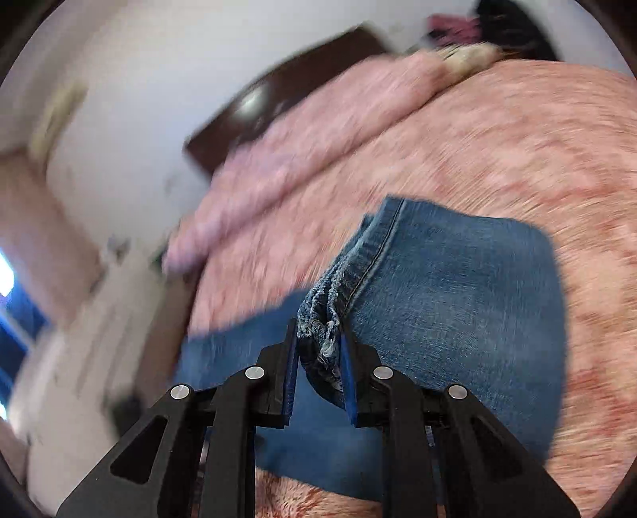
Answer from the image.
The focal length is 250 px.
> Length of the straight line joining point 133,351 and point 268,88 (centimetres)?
My estimate is 206.9cm.
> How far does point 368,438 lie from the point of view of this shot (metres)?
0.170m, roughly.
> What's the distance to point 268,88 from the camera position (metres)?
Point 268,88 sits about 1.425m away.
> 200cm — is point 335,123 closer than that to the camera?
yep
